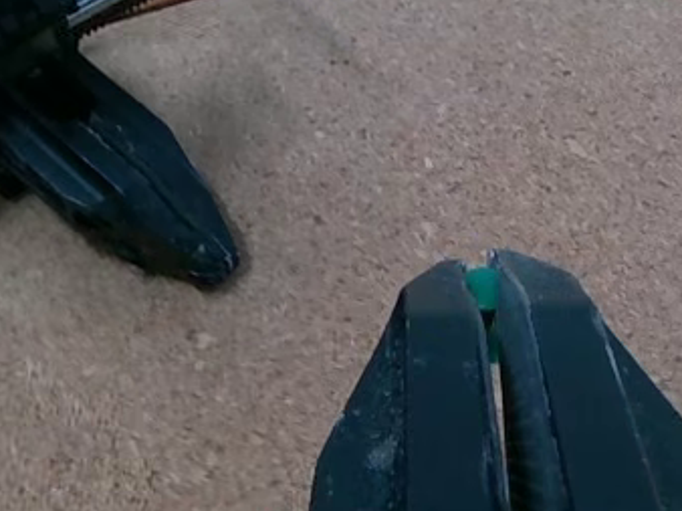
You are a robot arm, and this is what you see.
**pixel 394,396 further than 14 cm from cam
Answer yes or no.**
no

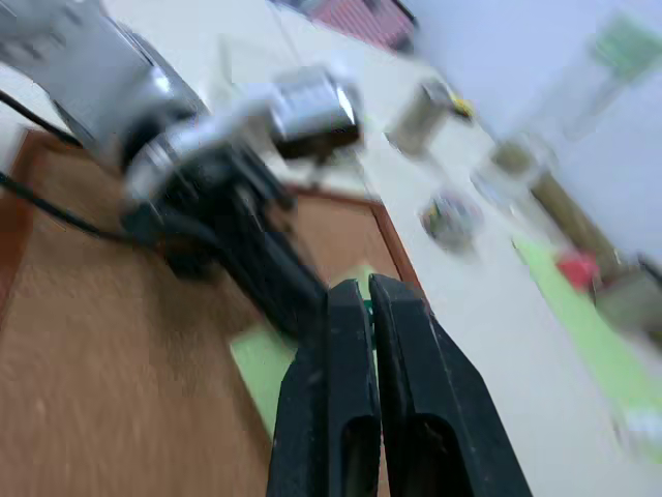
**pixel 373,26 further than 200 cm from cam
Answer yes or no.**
no

